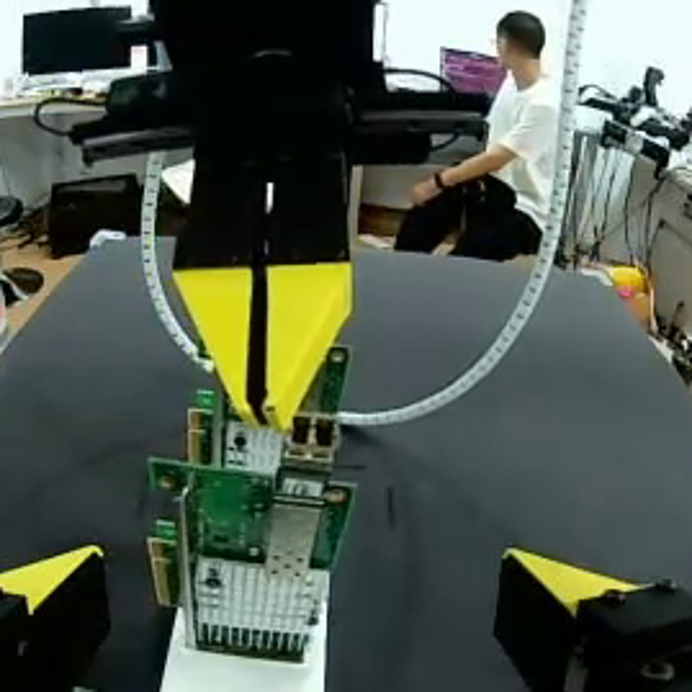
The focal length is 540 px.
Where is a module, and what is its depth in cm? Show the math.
Pixel: (250, 551)
Edges: (177, 500), (349, 505)
Span in pixels = sqrt((349 - 177)^2 + (505 - 500)^2) = 172 px
Real span ≈ 5.5 cm
Depth = focal length * real span / span in pixels = 540 * 5.5 / 172 = 17.3 cm
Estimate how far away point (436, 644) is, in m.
0.260
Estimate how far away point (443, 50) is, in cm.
228.0
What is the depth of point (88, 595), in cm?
9.4
